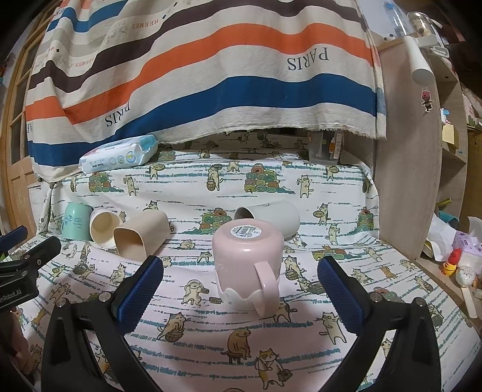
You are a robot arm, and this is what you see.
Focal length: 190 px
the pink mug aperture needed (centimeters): 7
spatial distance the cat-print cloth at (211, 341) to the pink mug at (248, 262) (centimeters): 9
